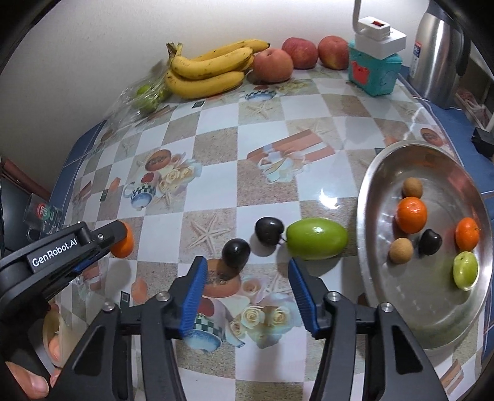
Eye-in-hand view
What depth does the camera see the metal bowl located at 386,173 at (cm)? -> 15.8 cm.
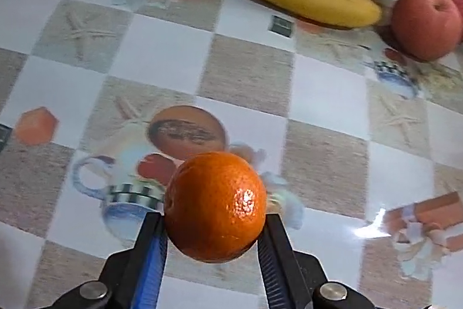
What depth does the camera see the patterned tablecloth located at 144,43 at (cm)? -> 26.8 cm.
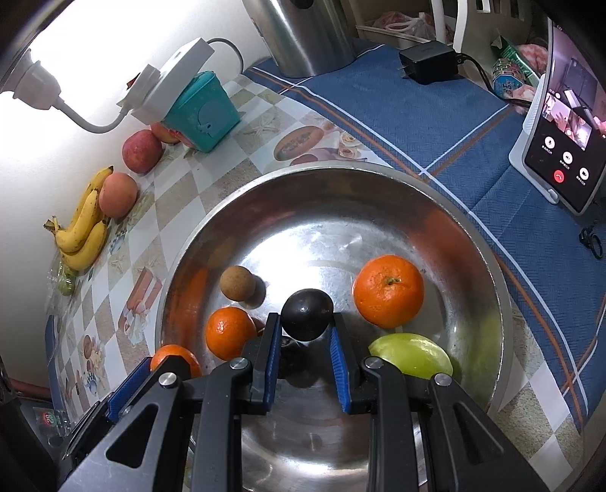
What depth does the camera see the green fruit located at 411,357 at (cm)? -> 9.4 cm.
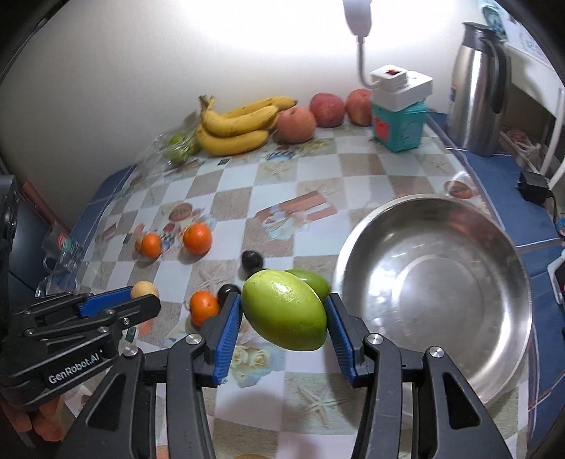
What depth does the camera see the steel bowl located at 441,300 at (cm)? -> 17.0 cm.
